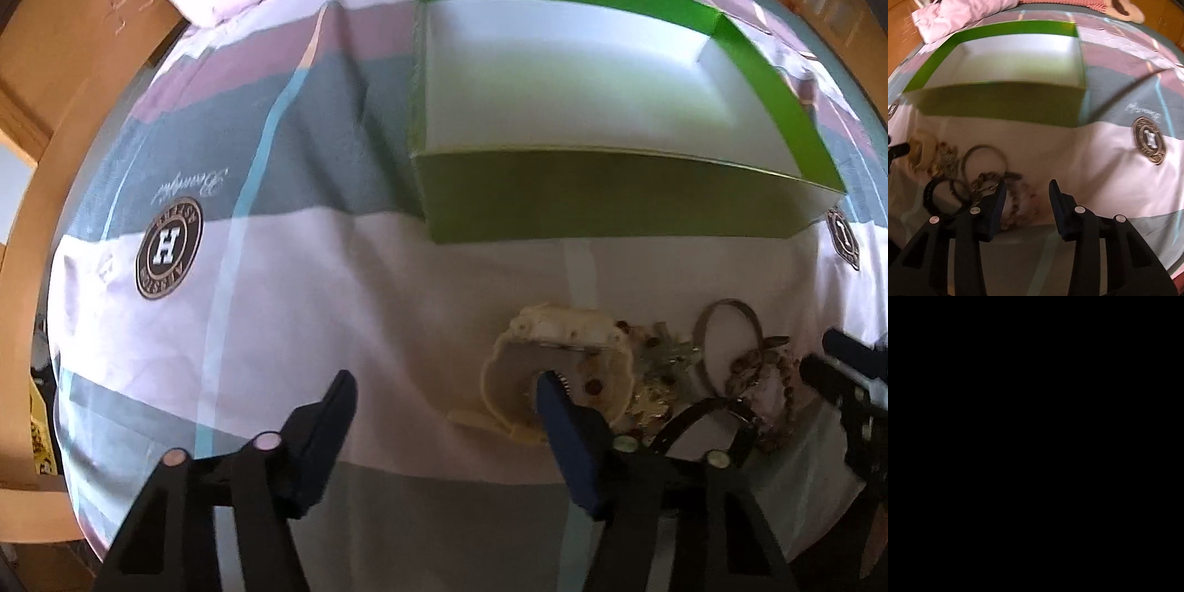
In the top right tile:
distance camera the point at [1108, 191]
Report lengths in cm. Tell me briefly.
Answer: Depth: 14.5 cm.
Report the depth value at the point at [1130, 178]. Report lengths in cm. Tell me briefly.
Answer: Approximately 14.6 cm.
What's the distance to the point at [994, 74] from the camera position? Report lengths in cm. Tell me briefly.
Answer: 22.7 cm.
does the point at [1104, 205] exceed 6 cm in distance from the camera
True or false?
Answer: True.
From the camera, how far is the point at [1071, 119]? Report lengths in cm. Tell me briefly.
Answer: About 16.1 cm from the camera.
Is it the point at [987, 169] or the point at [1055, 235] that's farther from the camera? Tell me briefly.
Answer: It's the point at [987, 169].
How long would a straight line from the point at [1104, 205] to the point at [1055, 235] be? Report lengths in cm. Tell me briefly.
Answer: I get 6.6 cm.
